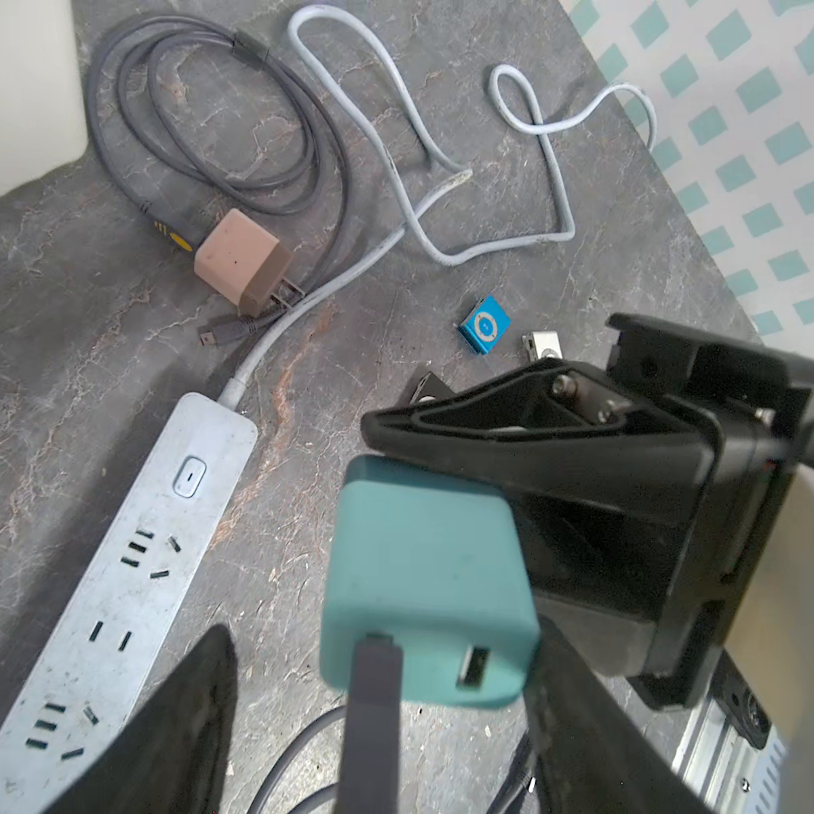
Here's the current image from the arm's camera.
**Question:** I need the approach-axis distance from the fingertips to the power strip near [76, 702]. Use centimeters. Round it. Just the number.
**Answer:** 5

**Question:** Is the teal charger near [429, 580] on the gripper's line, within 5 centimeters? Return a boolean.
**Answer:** true

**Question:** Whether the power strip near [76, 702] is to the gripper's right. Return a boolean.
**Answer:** false

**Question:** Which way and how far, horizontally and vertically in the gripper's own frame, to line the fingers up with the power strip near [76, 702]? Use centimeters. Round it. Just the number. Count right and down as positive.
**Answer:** [-13, 11]

